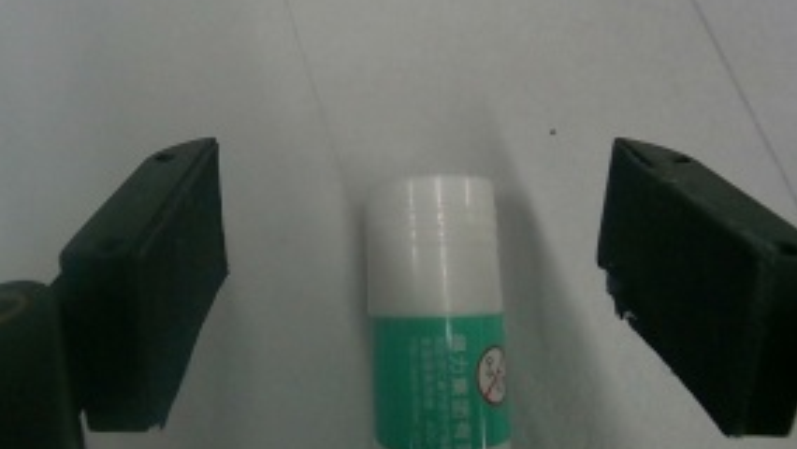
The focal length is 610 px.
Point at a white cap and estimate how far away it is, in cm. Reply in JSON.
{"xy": [430, 211], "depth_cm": 11.0}
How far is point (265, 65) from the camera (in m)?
0.147
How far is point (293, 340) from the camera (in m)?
0.131
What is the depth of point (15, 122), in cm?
14.7
